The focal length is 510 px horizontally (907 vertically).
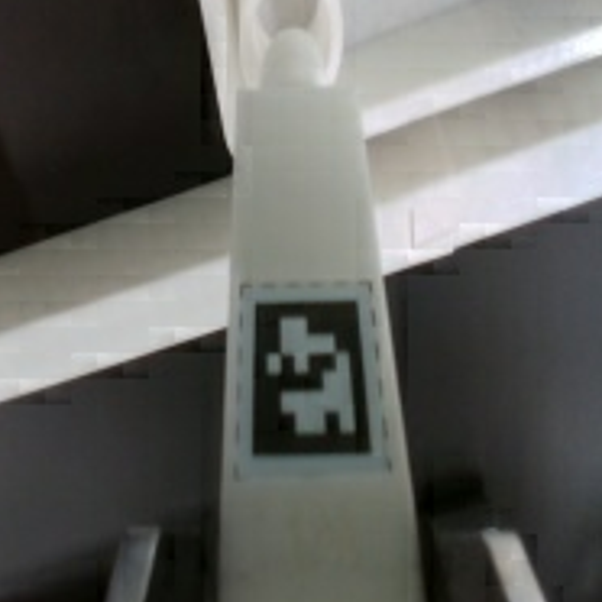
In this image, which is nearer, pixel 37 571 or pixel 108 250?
pixel 108 250

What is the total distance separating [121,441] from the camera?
10.54 inches

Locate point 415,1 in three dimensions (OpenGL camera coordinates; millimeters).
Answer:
(41, 61, -186)

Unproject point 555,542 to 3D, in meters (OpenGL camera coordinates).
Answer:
(0.168, -0.090, -0.346)

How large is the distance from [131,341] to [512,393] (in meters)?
0.201

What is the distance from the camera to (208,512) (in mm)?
298

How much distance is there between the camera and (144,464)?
0.276 meters

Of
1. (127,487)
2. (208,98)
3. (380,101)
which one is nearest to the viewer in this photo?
(380,101)

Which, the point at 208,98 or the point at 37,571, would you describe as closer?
the point at 208,98

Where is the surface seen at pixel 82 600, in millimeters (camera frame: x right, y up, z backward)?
(-138, -106, -319)

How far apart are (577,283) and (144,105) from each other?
0.208 metres

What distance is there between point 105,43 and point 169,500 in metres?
0.158

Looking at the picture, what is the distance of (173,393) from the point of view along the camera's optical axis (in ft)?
0.845

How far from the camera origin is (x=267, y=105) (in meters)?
0.107

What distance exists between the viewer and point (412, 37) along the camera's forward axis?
0.611ft

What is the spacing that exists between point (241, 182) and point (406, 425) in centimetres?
20.7

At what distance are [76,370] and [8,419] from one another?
0.077 metres

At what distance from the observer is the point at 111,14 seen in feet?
0.593

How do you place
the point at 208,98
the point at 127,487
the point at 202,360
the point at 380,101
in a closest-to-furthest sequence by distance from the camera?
1. the point at 380,101
2. the point at 208,98
3. the point at 202,360
4. the point at 127,487

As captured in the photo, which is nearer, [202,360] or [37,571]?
[202,360]

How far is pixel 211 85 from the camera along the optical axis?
19.5 cm

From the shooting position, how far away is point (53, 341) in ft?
0.649

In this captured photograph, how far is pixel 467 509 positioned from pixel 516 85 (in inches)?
6.74
